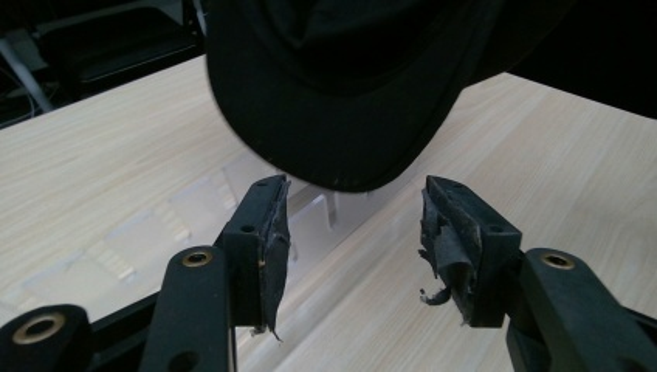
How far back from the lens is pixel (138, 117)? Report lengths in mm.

About 390 mm from the camera.

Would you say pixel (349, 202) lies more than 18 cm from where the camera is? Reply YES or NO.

YES

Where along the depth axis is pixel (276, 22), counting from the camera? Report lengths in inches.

6.9 in or so.

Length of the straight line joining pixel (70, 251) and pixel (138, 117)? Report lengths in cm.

It's about 18.8 cm.

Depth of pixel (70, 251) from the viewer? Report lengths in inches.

10.2 in.

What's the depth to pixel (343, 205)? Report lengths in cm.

About 23.0 cm.

